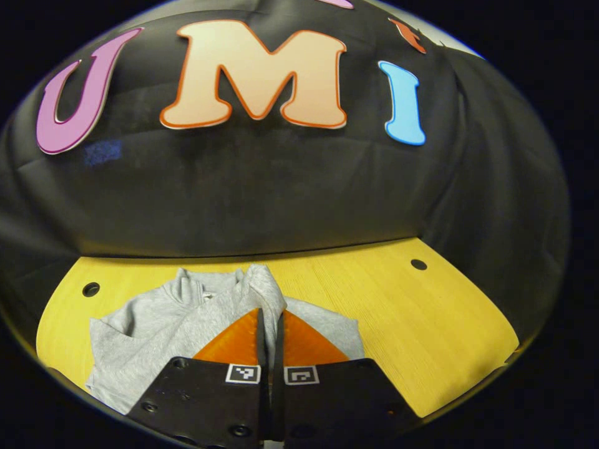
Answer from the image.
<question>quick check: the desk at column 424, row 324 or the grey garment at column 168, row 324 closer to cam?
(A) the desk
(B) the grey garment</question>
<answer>(B) the grey garment</answer>
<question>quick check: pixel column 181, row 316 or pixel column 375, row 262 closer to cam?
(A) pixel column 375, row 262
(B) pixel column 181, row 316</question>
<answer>(B) pixel column 181, row 316</answer>
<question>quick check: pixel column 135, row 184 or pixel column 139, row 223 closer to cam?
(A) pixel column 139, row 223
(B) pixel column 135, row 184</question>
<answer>(B) pixel column 135, row 184</answer>
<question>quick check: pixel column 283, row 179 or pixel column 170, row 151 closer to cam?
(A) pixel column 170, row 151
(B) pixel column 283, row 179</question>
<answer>(A) pixel column 170, row 151</answer>
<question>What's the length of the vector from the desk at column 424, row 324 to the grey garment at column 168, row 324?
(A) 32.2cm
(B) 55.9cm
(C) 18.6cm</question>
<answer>(B) 55.9cm</answer>
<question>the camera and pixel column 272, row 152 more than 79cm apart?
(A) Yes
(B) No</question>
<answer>(B) No</answer>
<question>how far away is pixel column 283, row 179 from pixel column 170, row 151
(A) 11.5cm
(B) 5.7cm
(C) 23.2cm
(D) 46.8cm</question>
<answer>(C) 23.2cm</answer>
